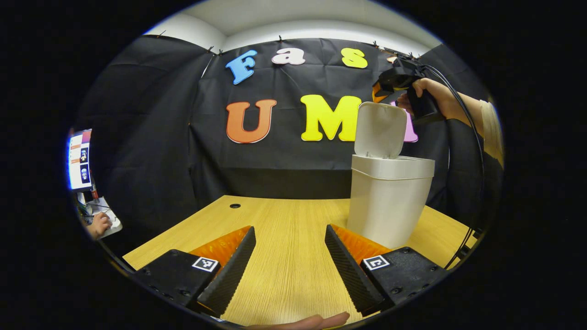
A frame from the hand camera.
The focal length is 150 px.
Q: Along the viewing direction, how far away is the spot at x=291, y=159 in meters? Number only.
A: 0.73
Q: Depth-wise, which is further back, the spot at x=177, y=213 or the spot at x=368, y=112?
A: spot at x=177, y=213
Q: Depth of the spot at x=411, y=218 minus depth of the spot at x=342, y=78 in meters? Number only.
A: -0.45
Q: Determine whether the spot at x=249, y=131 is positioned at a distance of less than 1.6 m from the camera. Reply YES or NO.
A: YES
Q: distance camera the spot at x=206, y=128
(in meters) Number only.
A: 0.73
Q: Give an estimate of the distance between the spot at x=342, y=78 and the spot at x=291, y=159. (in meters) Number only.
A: 0.64
